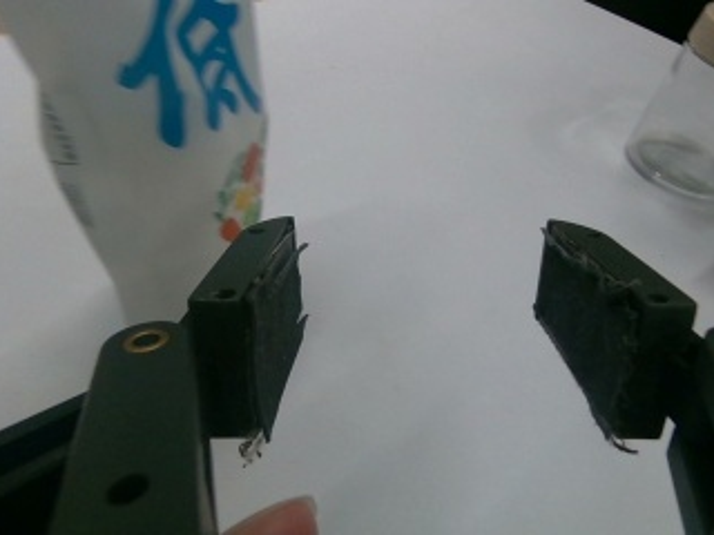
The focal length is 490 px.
<question>Can you tell how far the pouch at x=159, y=134 is from the camera? Measure in inches. Round it. Digits only.</question>
<answer>5</answer>
<question>I'd like to know which is nearer the camera: point x=105, y=284 or point x=621, y=96.</question>
<answer>point x=105, y=284</answer>
<question>From the pouch at x=159, y=134, how far is point x=179, y=386? Measure in inches. Round it. Digits only.</question>
<answer>3</answer>
<question>Next: depth of point x=393, y=45 minus depth of point x=239, y=424. Measure in inches. Round it. Digits only.</question>
<answer>12</answer>
<question>Tell which is farther away: point x=179, y=386 or point x=83, y=315.</question>
<answer>point x=83, y=315</answer>
<question>what is distance between point x=83, y=315 and point x=239, y=424
Measure in inches. Round it. Digits only.</question>
<answer>6</answer>
<question>Check whether the distance from the camera to point x=364, y=357 exceeds 20 inches. Reply YES or NO.</question>
<answer>NO</answer>
